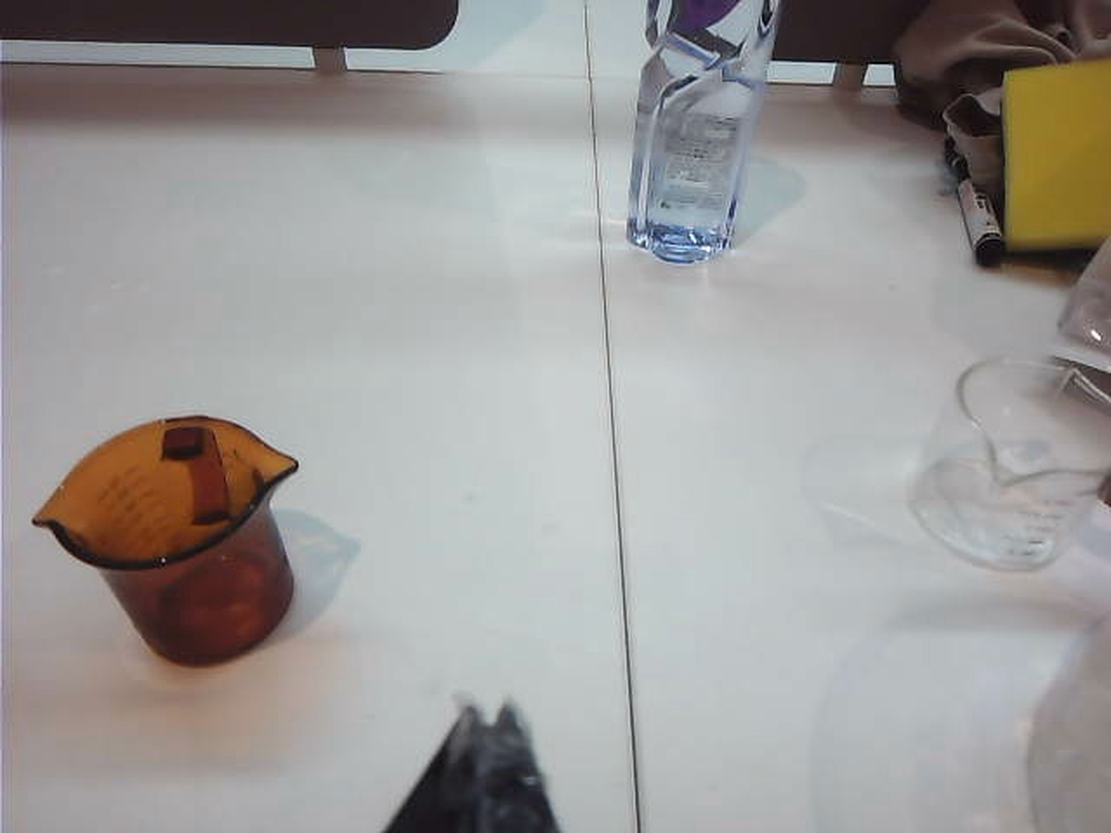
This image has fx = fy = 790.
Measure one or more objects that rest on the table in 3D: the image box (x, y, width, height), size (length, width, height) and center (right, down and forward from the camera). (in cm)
1. amber glass beaker: [33, 416, 266, 249], [5.9, 5.7, 6.2], [-11.5, 4.2, 25.6] cm

